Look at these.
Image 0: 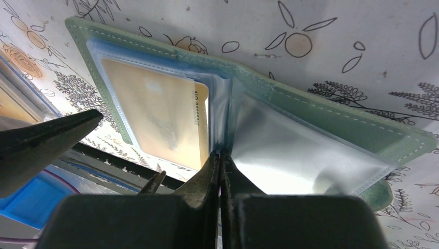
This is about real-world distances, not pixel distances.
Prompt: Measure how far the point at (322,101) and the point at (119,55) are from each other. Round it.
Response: Looks like 0.09 m.

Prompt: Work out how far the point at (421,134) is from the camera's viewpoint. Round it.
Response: Around 0.08 m.

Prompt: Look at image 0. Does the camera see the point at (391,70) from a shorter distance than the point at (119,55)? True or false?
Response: True.

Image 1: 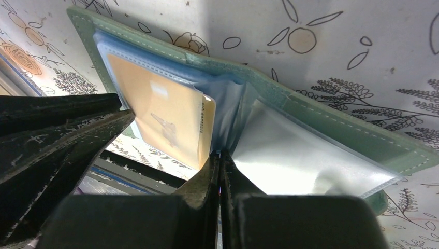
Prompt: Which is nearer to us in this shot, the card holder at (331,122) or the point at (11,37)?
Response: The card holder at (331,122) is nearer.

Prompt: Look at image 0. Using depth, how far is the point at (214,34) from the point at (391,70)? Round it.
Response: My estimate is 0.06 m.

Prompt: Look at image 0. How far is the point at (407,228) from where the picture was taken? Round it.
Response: Its depth is about 0.14 m.

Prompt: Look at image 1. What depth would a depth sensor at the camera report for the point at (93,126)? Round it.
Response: 0.11 m from the camera.

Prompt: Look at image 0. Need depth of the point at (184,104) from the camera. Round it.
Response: Estimated at 0.12 m.

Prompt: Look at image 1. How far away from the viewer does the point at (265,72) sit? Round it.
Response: Looks like 0.09 m.

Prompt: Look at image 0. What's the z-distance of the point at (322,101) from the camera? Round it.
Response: Estimated at 0.09 m.

